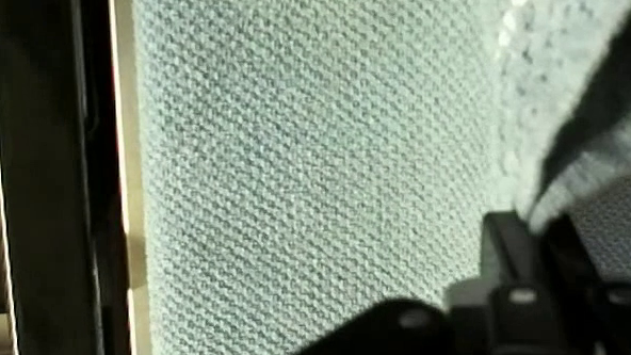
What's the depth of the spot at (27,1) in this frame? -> ~34.9 centimeters
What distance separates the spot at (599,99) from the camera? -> ~15.7 centimeters
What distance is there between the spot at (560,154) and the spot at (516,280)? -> ~3.7 centimeters
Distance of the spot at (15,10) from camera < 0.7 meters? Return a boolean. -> True
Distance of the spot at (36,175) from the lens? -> ~36.8 centimeters
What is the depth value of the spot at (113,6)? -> ~35.8 centimeters
